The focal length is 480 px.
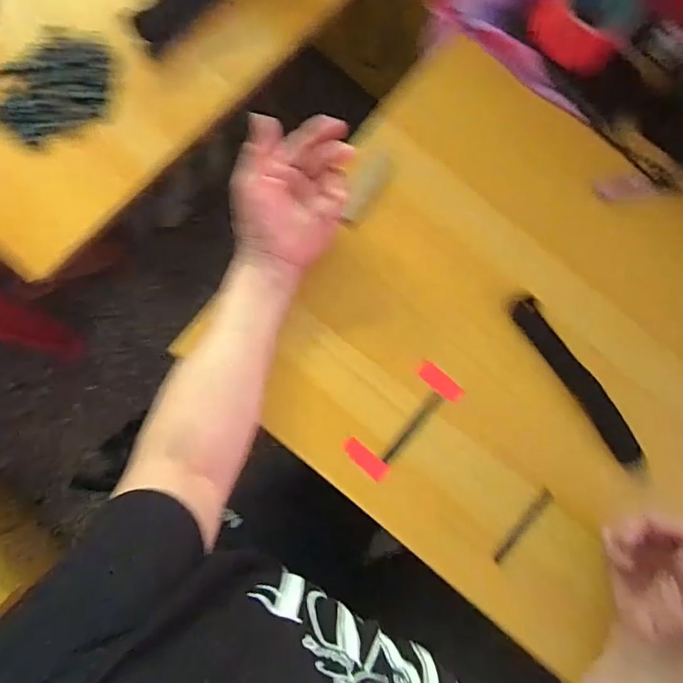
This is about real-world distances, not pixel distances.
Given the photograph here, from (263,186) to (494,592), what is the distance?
0.42 metres

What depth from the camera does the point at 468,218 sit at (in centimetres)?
48.8

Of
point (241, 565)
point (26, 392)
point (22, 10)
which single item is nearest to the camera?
point (241, 565)

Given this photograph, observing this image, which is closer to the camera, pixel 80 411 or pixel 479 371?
pixel 479 371

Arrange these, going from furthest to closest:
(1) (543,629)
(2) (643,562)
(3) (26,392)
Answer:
(3) (26,392) → (1) (543,629) → (2) (643,562)

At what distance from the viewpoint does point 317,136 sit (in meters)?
0.41

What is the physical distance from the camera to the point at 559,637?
17.82 inches

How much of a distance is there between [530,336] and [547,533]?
0.627 feet

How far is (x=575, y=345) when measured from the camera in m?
0.61

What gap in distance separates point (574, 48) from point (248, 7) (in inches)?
14.64

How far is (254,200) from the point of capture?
41.5 cm

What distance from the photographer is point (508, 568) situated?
0.45 m

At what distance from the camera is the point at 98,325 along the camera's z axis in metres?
1.00

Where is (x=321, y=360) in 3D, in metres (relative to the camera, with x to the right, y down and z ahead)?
(-0.019, 0.018, 0.465)

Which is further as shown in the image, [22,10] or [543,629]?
[22,10]

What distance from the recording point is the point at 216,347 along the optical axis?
0.42 meters

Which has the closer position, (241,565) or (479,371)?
(241,565)

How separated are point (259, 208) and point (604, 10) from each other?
435 millimetres

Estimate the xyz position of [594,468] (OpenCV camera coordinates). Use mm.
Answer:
(249, 125, 474)

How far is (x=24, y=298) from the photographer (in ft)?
3.10

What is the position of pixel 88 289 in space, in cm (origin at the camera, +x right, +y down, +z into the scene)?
(-50.9, -10.6, 97.3)

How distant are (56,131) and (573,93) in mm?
562

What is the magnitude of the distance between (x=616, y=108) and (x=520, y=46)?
0.14 m
